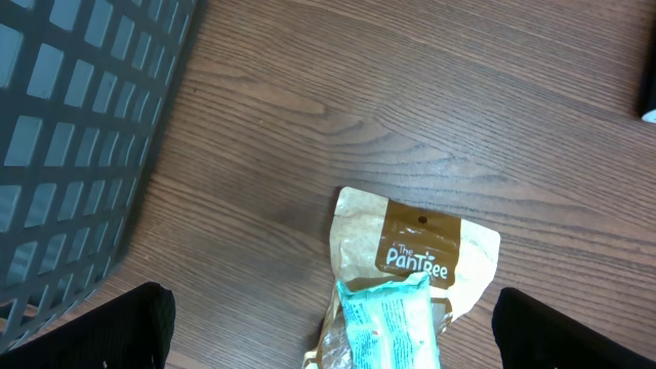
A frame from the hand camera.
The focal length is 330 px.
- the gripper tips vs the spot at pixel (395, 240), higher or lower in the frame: lower
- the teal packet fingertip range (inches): 8
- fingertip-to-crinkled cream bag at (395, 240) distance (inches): 8
